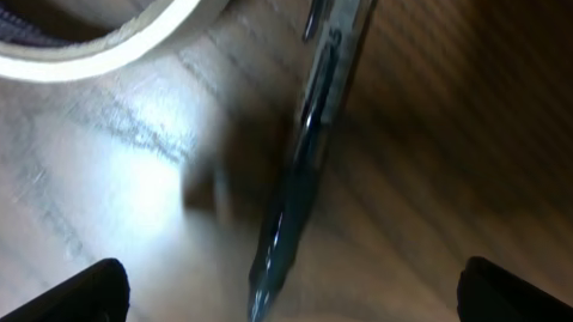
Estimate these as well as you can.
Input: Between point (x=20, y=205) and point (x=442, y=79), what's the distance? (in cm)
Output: roughly 13.3cm
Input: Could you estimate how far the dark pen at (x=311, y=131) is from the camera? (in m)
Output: Roughly 0.107m.
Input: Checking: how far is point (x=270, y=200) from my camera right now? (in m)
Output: Depth: 0.118m.
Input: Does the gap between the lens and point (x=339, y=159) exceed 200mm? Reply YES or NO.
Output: NO
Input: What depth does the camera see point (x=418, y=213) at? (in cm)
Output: It's roughly 11.7cm from the lens.
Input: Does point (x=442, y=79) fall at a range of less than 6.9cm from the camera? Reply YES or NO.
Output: NO
